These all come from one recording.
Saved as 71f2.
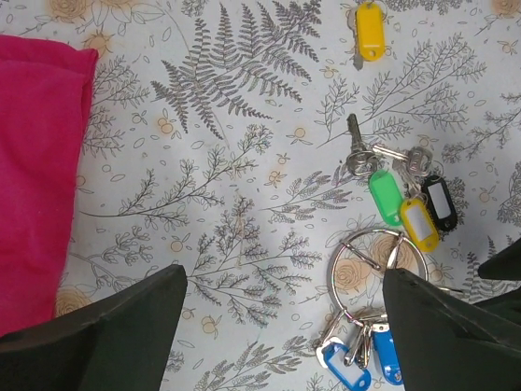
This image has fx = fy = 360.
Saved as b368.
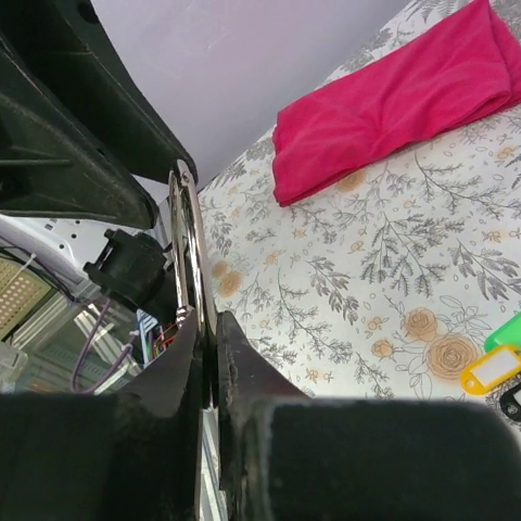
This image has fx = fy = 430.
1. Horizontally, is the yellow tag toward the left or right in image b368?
Right
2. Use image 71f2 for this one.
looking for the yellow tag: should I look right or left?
Right
